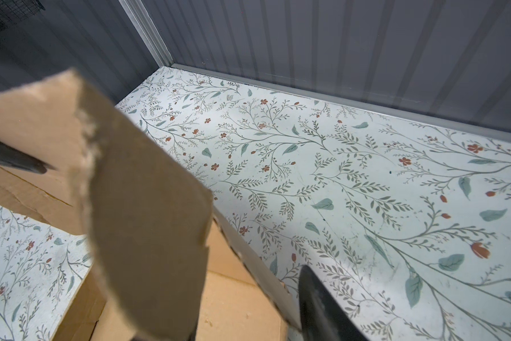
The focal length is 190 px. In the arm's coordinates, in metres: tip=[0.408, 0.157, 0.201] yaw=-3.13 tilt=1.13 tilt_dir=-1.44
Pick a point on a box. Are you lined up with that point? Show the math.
Box: at (177, 286)
Going straight down, the gripper lands at: (282, 303)
Gap right in the picture: about -0.010 m
Gap up in the picture: about -0.009 m (measured parallel to the ground, though from here the point appears above the landing spot)
Picture right, in the arm's axes = (cos(yaw), sin(yaw)) = (cos(-3.13), sin(-3.13)) = (-1.000, -0.012)
Picture up, in the arm's axes = (-sin(yaw), cos(yaw)) = (0.012, -1.000)
Move = gap right * picture right + gap up * picture up = -0.010 * (-1.000, -0.012) + (-0.009) * (0.012, -1.000) = (0.010, 0.009) m
Target = tip + move = (0.408, 0.157) + (0.010, 0.009) = (0.418, 0.166) m
Distance to move = sqrt(0.010^2 + 0.009^2) = 0.013 m
Lined up (within 0.02 m)? 0.013 < 0.02, so yes
